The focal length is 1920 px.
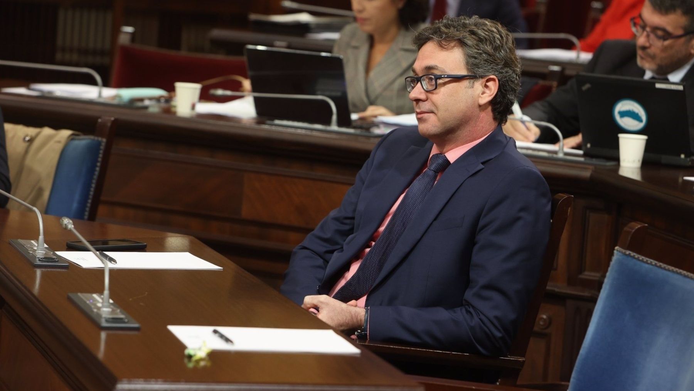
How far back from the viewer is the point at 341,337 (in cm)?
305

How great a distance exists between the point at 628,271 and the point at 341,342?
625 millimetres

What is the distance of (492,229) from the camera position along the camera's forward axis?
153 inches

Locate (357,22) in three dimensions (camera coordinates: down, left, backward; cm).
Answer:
(-68, -4, -754)

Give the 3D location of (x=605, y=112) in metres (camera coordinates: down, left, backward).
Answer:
(-0.25, -0.77, -5.77)

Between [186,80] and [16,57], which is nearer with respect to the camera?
[186,80]

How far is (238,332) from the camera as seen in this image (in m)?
2.94

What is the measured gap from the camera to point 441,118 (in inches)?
165

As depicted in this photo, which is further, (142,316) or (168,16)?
(168,16)

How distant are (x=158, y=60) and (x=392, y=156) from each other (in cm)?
436

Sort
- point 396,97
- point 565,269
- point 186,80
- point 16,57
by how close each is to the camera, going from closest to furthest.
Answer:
point 565,269 → point 396,97 → point 186,80 → point 16,57

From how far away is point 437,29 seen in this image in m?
4.23

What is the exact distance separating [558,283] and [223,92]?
1534 mm

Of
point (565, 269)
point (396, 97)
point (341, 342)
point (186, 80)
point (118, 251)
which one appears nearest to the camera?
point (341, 342)

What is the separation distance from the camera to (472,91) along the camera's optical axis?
418cm

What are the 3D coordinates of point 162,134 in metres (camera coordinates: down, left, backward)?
(-0.20, 0.61, -6.31)

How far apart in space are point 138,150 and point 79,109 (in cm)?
25

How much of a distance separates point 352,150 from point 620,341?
97.4 inches

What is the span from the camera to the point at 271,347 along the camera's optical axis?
2814 millimetres

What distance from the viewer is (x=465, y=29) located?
13.7 feet

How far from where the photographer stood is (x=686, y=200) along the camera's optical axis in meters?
4.36

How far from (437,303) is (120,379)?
1.66 m

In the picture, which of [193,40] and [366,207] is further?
[193,40]
